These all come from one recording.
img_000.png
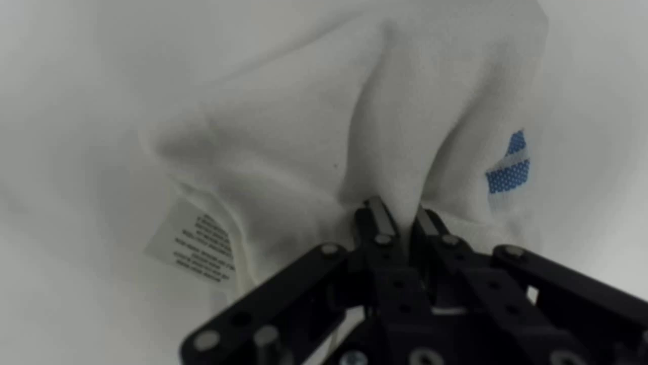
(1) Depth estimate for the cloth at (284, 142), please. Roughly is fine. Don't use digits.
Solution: Fifteen centimetres.
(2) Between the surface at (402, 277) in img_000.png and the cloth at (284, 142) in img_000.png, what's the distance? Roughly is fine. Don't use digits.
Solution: Eight centimetres.
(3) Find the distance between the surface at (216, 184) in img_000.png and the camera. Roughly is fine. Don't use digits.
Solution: Fifteen centimetres.
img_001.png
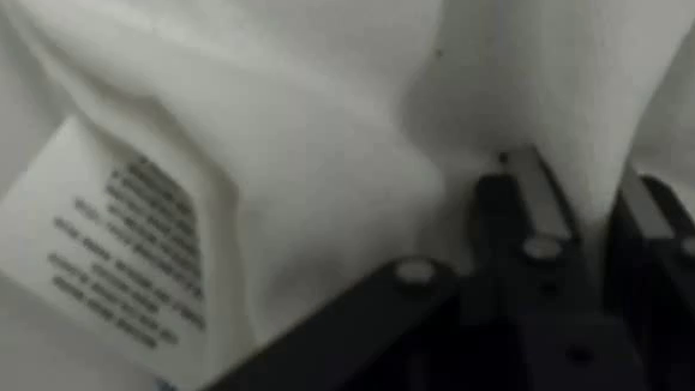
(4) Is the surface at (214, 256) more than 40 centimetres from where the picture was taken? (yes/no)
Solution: No.
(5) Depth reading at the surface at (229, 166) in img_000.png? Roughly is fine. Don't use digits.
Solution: Fifteen centimetres.
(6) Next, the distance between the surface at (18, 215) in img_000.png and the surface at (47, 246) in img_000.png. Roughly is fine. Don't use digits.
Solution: Two centimetres.
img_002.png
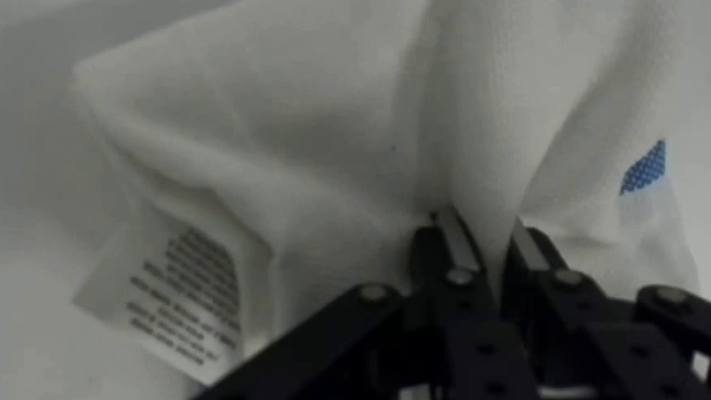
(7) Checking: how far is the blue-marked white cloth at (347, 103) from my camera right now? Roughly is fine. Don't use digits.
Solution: Fifteen centimetres.
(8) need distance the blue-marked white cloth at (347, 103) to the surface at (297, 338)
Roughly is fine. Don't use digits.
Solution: Seven centimetres.
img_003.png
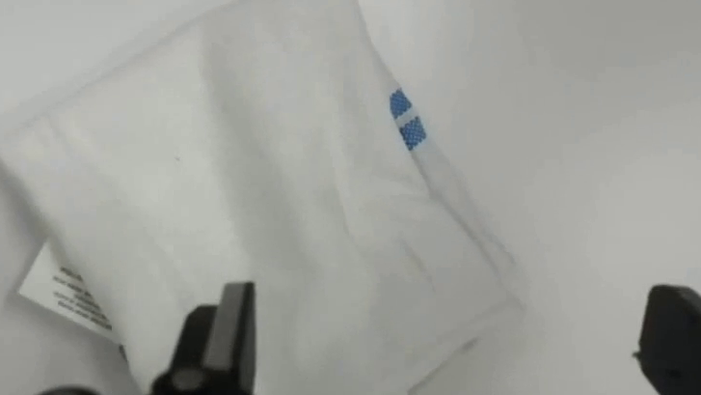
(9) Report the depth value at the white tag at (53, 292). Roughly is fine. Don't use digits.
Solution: Twenty-eight centimetres.
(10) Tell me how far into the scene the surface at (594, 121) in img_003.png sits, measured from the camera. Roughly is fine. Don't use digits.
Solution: Thirty-six centimetres.
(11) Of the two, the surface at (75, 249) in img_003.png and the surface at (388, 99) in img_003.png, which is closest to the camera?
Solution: The surface at (75, 249) in img_003.png.
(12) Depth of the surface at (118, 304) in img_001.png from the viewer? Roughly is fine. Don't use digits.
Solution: Seventeen centimetres.
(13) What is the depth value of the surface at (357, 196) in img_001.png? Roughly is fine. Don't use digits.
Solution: Sixteen centimetres.
